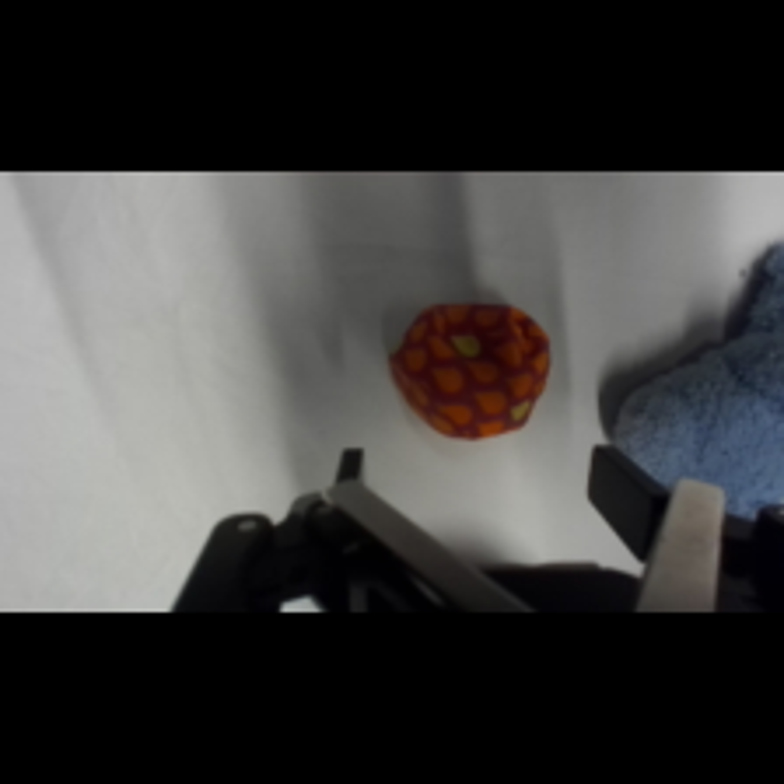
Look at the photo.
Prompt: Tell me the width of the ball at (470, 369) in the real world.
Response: 66mm

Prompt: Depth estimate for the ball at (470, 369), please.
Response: 175mm

